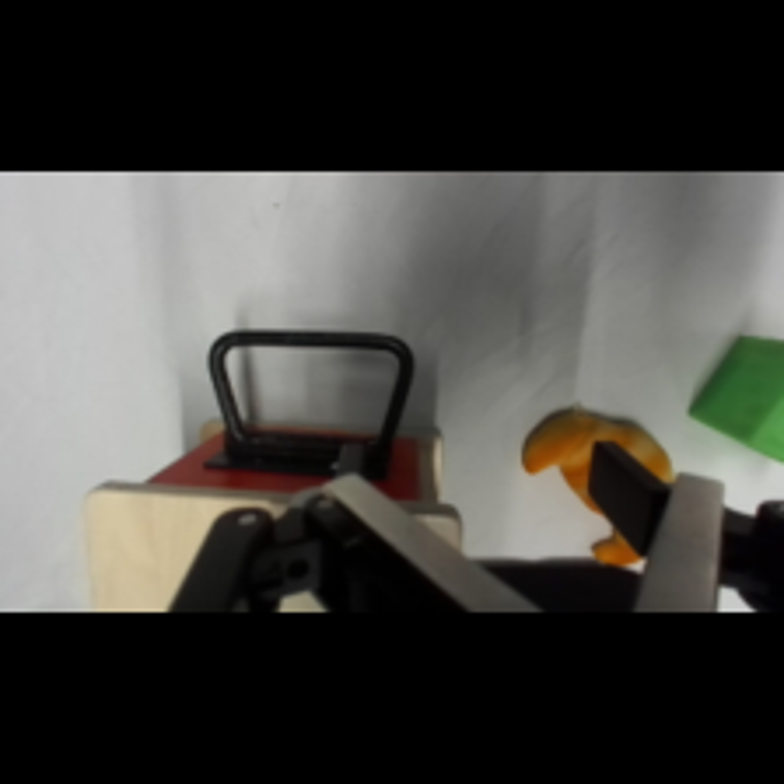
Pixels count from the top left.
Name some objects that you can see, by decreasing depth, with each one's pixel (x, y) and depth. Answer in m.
orange toy: [568, 439]; 0.252 m
green block: [743, 400]; 0.228 m

